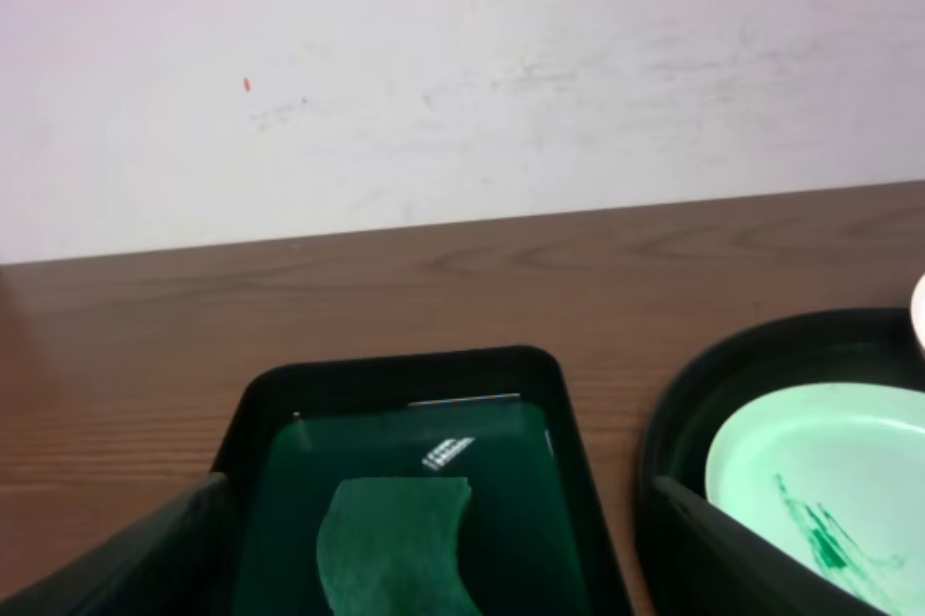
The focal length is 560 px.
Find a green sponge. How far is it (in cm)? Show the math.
Pixel: (387, 538)
Edges: (317, 546), (456, 546)
Apparent size = 456 − 317 = 139 px
Physical size ≈ 6.3 cm
Distance from the camera = focal length × physical size / apparent size = 560 × 6.3 / 139 = 25.4 cm
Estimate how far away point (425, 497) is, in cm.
26.4
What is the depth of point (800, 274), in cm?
45.2
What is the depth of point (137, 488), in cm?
32.8
